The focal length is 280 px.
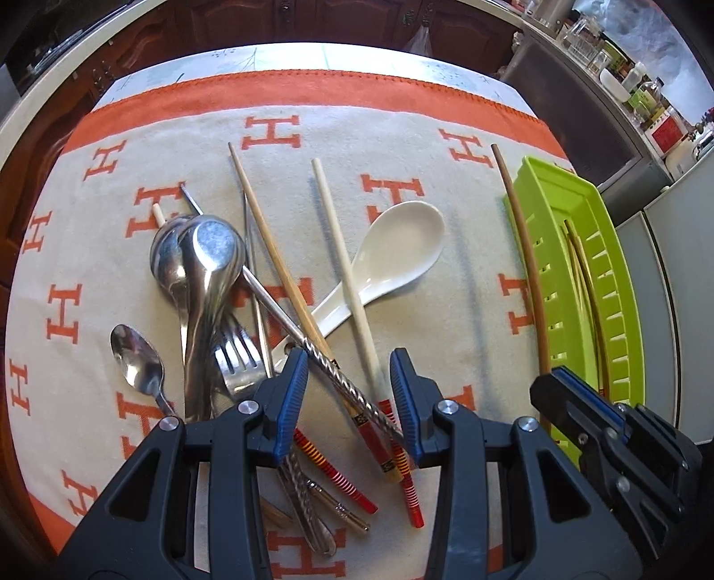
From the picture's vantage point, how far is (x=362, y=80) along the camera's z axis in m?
0.23

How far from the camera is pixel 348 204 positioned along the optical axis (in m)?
0.18

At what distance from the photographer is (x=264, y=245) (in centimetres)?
15.8

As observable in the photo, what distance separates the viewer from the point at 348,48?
274mm

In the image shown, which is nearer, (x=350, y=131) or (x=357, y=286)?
(x=357, y=286)

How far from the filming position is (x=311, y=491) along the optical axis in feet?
0.36

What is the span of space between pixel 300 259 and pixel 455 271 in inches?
3.91

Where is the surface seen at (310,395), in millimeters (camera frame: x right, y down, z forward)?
(-21, 60, 134)

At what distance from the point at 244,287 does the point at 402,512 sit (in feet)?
0.53

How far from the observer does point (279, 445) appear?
0.07m

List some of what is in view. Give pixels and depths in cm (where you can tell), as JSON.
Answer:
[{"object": "small spoon", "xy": [134, 357], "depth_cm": 11.3}, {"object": "fork", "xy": [237, 362], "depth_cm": 11.8}, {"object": "twisted metal chopstick", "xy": [313, 353]}, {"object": "white ceramic spoon", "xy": [402, 241], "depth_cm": 15.2}]

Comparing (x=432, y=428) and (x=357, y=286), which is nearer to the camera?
(x=432, y=428)

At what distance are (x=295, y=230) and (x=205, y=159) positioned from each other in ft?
0.33

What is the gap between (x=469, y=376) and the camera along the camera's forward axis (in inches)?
5.85

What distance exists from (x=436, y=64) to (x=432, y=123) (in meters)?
0.19

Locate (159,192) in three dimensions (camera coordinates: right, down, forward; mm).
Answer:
(-140, -64, 159)

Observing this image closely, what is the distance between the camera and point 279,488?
0.11 meters

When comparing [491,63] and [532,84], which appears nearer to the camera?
[532,84]
